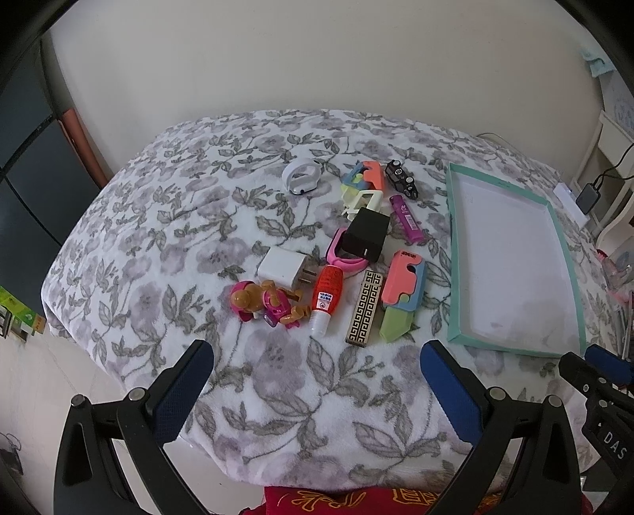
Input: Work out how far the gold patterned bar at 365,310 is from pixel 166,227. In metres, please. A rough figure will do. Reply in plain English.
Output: They're about 0.34 meters apart.
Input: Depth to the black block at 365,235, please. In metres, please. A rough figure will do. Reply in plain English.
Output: Looks like 0.25 meters.
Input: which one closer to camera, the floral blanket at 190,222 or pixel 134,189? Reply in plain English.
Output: The floral blanket at 190,222, by the look of it.
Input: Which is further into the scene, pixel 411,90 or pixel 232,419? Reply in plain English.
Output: Pixel 411,90, by depth.
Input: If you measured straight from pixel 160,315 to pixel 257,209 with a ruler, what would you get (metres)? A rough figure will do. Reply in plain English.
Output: I'd say 0.20 meters.
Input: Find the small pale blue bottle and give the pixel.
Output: I can't spot any small pale blue bottle.
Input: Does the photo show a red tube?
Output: yes
